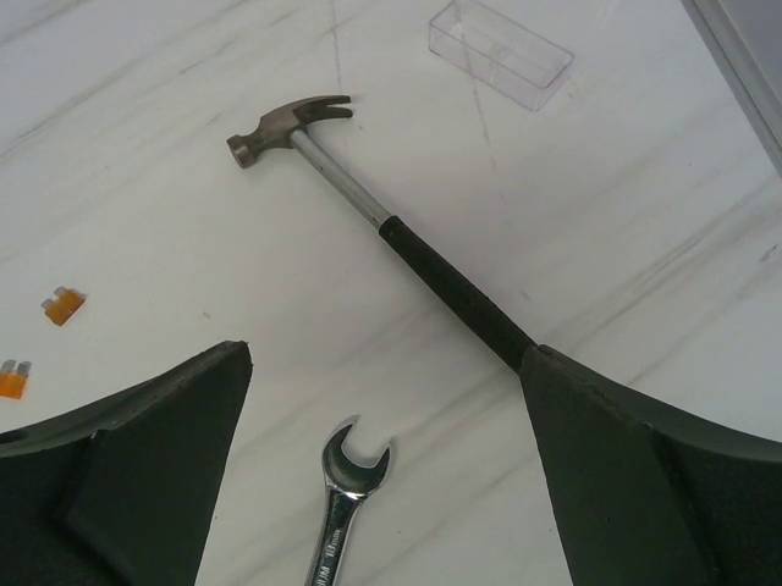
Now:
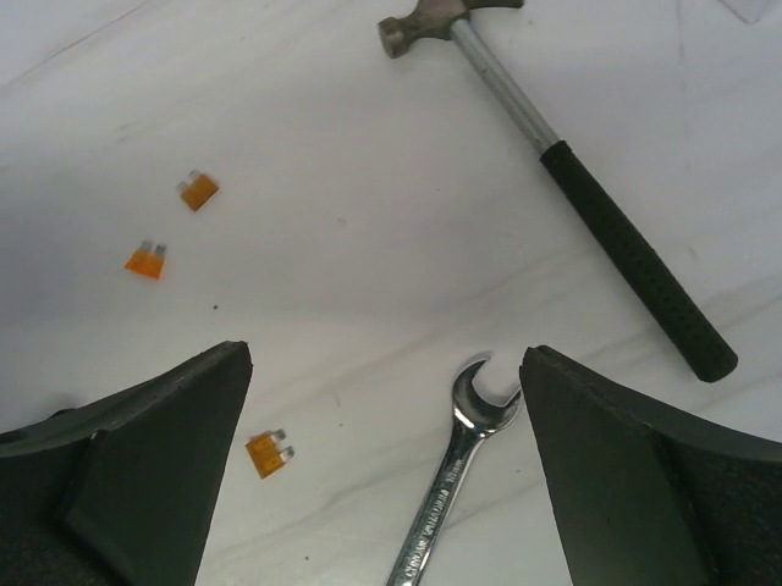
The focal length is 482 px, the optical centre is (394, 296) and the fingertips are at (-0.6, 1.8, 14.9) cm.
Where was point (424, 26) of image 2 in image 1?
[266, 139]
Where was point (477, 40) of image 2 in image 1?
[313, 145]
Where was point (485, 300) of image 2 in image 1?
[347, 367]
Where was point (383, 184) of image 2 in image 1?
[243, 277]
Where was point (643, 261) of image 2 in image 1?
[477, 307]
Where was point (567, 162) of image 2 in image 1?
[401, 233]
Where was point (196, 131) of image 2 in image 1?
[62, 251]
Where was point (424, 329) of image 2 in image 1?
[292, 403]
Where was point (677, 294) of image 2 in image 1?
[513, 332]
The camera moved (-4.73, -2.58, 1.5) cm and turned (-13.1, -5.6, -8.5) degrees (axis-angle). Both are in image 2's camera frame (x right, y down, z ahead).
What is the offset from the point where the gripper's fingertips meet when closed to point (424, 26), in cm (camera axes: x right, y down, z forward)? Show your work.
Same point in image 1: (266, 139)
Lens distortion: small
Corrected for the turn = (266, 139) rotated by (13.1, 5.6, 8.5) degrees = (339, -6)
Parallax in x = 339 - 424 = -85 px
Pixels from centre = 339 - 394 = -55 px
Depth = (focal length * move right - pixels from centre * move ahead) / parallax = (482 * (-4.73) - (-55) * 1.5) / (-85) = (-2279.86 - (-82.5)) / (-85) = -2197.36 / (-85) = 25.9 cm
Right of the camera ≈ 1.6 cm
Down from the camera ≈ -14.7 cm
Offset = (right, down, depth) - fingertips = (1.6, -14.7, 25.9) - (-0.6, 1.8, 14.9) = (2.2, -16.5, 11.0) cm
Would the fingertips close on that exact spot? no
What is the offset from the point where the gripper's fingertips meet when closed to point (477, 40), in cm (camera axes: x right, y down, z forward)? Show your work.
Same point in image 1: (313, 145)
Lens distortion: small
Corrected for the turn = (313, 145) rotated by (13.1, 5.6, 8.5) degrees = (389, 7)
Parallax in x = 389 - 477 = -88 px
Pixels from centre = 389 - 394 = -5 px
Depth = (focal length * move right - pixels from centre * move ahead) / parallax = (482 * (-4.73) - (-5) * 1.5) / (-88) = (-2279.86 - (-7.5)) / (-88) = -2272.36 / (-88) = 25.8 cm
Right of the camera = (x - centre x) * depth / focal length = (477 - 394) * 25.8 / 482 = 4.4 cm
Down from the camera = (y - centre y) * depth / focal length = (40 - 296) * 25.8 / 482 = -13.7 cm
Offset = (right, down, depth) - fingertips = (4.4, -13.7, 25.8) - (-0.6, 1.8, 14.9) = (5.0, -15.5, 10.9) cm
Would the fingertips close on that exact spot? no
